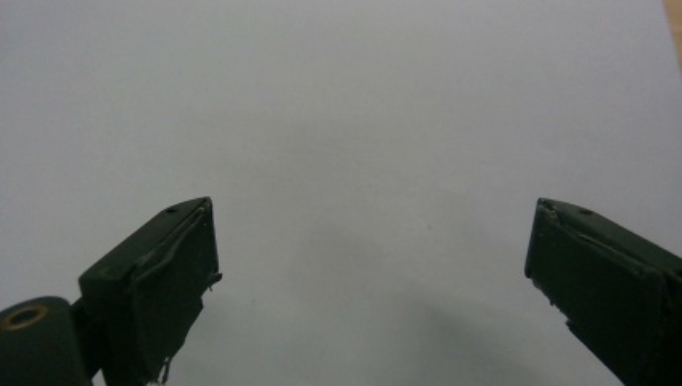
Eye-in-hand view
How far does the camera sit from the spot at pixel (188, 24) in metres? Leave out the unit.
0.209
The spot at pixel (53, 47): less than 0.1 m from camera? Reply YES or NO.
NO
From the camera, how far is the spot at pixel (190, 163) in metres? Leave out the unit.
0.155
